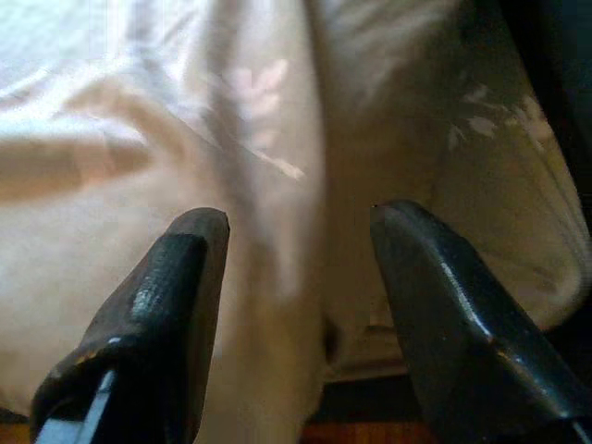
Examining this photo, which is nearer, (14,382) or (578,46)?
(14,382)

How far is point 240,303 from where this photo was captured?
0.397 ft

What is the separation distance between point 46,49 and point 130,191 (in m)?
0.157

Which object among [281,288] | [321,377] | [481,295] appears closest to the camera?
[481,295]

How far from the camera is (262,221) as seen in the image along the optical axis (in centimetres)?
13.1

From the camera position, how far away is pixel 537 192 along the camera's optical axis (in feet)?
0.966

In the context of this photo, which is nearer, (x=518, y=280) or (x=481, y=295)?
(x=481, y=295)

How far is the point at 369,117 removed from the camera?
182 millimetres

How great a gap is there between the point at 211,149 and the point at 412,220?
0.302ft

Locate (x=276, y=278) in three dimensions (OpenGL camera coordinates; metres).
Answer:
(-0.005, -0.020, -0.124)

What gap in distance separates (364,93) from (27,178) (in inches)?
6.30

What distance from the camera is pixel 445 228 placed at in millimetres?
79

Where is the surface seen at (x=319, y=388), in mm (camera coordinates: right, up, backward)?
(11, -67, -149)

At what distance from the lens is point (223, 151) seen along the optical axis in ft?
0.481

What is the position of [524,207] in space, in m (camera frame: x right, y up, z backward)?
(0.183, 0.010, -0.290)

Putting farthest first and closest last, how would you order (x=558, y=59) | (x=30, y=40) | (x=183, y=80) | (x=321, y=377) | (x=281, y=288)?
(x=558, y=59) > (x=30, y=40) > (x=183, y=80) > (x=321, y=377) > (x=281, y=288)

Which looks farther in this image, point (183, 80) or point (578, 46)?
point (578, 46)

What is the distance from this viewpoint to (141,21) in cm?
22.6

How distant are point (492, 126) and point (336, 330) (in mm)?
257

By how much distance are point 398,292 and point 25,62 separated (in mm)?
263

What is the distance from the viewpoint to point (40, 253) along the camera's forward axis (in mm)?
147

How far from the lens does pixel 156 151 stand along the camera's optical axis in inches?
6.02

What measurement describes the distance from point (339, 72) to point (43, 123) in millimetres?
144
